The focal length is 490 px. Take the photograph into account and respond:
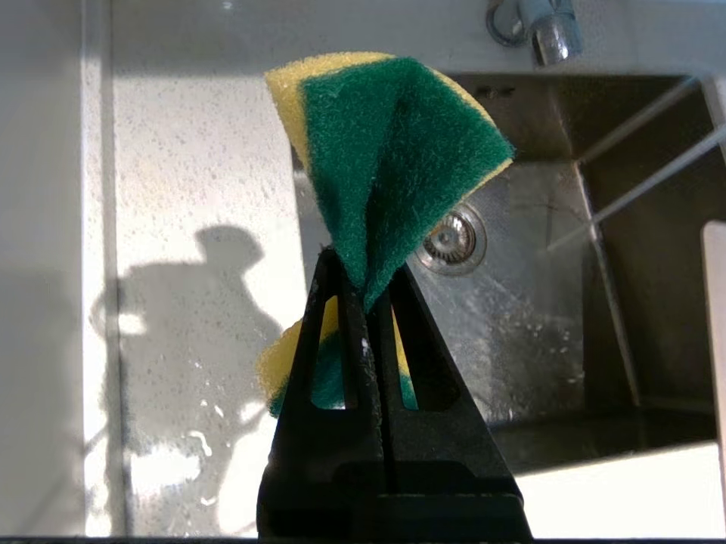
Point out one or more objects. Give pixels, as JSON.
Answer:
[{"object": "yellow-and-green sponge", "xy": [392, 158]}]

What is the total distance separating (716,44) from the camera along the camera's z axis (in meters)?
0.623

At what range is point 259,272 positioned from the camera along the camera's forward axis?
0.387 metres

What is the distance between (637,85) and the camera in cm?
59.1

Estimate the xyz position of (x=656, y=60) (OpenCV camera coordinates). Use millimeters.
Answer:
(326, -236, 591)

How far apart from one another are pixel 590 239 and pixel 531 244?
0.085 m

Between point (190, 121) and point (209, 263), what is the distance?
0.406 ft

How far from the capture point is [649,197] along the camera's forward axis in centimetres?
65.0

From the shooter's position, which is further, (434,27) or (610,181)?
(610,181)

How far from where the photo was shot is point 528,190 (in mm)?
736

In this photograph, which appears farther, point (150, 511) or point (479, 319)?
point (479, 319)

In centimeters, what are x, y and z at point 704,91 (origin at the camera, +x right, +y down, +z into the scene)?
(38.4, -20.4, 60.3)

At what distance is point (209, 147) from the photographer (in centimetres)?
40.1

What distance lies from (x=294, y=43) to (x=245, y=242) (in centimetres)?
20.1

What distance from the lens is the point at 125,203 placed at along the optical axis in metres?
0.367

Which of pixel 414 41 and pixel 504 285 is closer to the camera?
pixel 414 41

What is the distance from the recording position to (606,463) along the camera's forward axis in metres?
0.467

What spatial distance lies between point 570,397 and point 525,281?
0.162 meters
